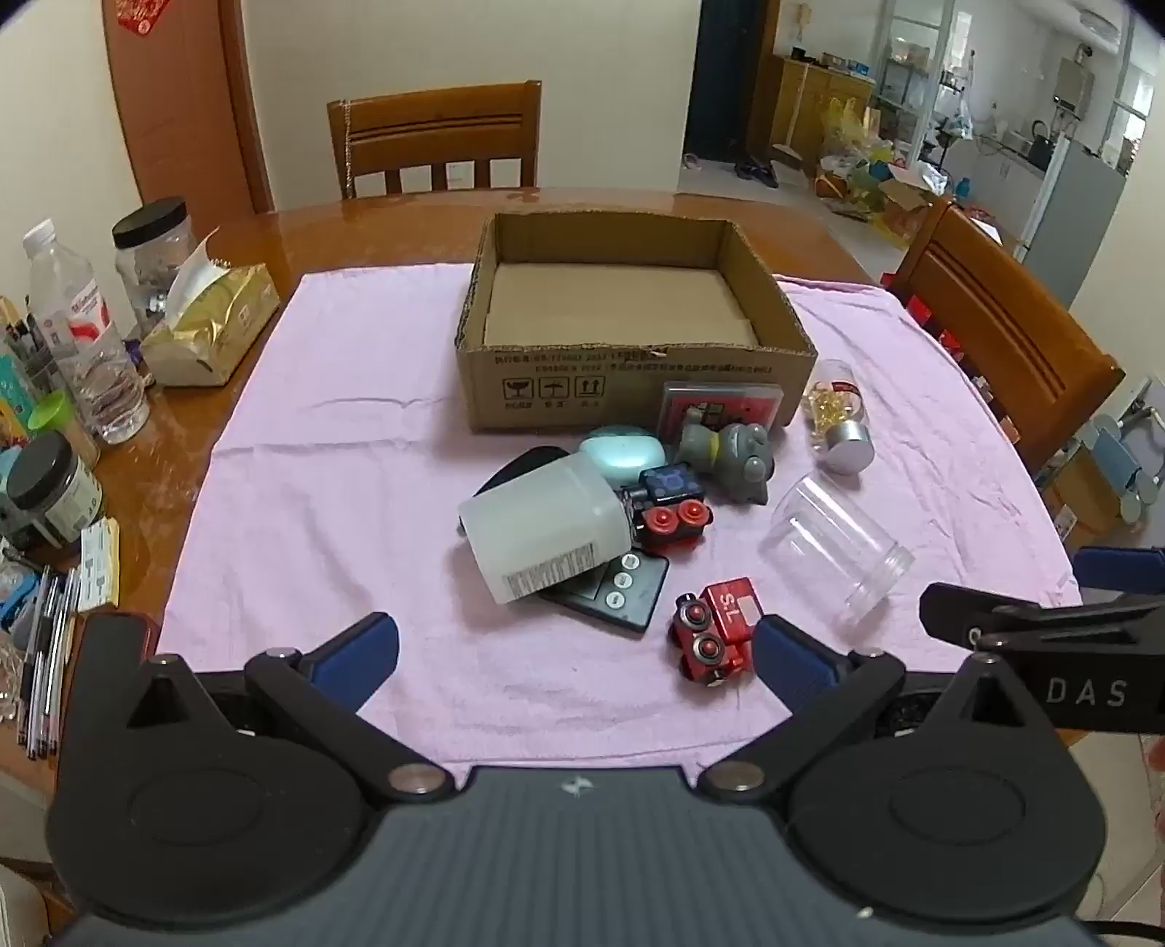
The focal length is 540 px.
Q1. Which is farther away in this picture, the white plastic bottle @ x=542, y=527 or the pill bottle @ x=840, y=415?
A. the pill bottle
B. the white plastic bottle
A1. A

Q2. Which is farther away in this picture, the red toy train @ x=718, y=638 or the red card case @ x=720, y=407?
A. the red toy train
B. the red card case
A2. B

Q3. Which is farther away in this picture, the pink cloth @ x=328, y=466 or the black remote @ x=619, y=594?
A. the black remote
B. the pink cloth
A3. B

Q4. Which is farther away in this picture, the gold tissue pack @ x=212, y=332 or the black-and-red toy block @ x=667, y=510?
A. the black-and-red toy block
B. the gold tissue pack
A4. B

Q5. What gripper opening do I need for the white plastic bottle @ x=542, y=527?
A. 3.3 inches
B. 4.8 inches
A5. A

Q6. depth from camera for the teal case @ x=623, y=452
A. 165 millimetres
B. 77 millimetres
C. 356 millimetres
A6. C

